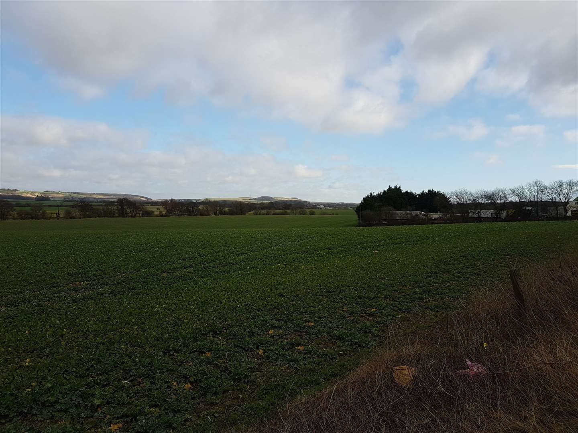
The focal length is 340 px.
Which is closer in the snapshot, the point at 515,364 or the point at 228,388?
the point at 515,364

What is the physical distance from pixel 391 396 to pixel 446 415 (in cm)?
85

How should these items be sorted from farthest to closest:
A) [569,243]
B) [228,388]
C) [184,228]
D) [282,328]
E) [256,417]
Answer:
[184,228]
[569,243]
[282,328]
[228,388]
[256,417]

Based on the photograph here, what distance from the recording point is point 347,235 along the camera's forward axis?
119ft

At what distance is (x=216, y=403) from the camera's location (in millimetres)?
6684

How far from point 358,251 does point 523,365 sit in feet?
70.0

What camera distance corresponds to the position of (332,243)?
3078 centimetres

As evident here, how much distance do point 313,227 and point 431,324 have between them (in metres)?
62.4

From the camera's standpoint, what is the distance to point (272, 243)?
31.6m

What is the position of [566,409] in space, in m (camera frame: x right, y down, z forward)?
(3.25, 2.27, 4.03)

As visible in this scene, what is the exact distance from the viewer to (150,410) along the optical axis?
638 cm

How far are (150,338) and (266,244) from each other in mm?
21274

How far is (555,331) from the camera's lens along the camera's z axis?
6.31 meters

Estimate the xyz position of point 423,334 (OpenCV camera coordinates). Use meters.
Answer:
(3.36, 2.97, 8.60)

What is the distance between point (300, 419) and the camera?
16.5ft

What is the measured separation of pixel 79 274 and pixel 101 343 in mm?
12686

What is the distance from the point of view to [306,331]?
1048 centimetres

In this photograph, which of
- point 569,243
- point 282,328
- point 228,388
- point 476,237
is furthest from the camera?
point 476,237

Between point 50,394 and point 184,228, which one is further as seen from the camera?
point 184,228

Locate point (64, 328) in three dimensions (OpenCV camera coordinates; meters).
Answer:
(-7.41, 3.69, 11.34)

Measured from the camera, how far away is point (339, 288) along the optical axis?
15.7 m

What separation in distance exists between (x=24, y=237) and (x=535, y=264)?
51.5 metres
